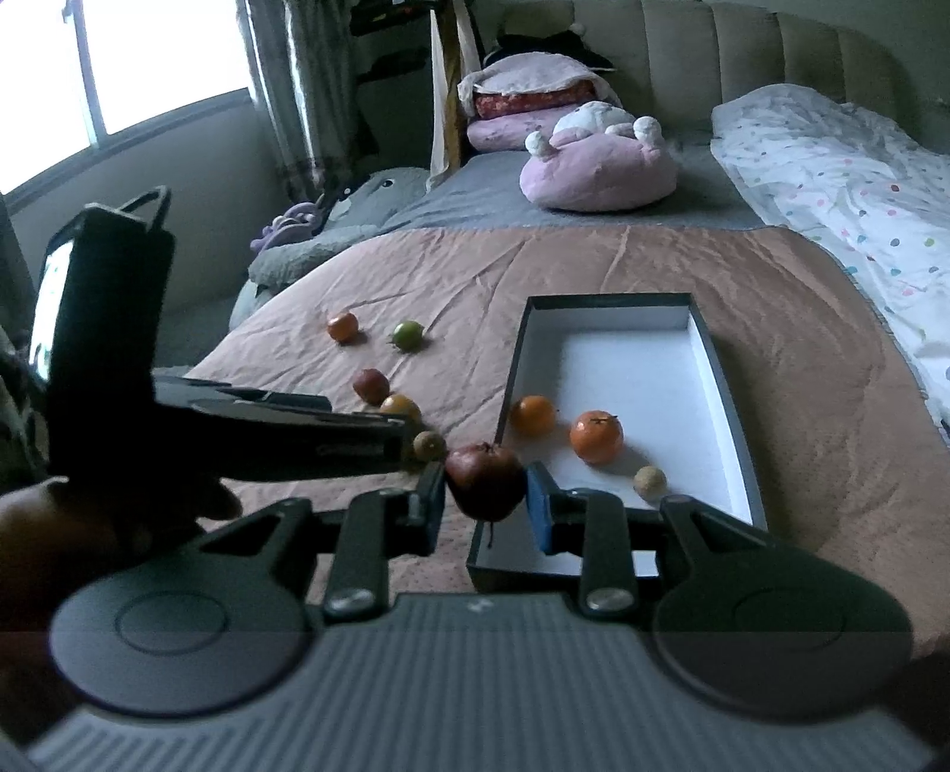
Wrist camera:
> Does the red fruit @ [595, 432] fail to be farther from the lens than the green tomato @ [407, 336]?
yes
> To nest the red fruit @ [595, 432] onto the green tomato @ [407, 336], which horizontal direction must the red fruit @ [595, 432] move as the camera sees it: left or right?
left
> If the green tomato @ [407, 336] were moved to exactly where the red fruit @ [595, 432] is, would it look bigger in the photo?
yes
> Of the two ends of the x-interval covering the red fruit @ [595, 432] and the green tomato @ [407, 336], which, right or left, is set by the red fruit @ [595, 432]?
right
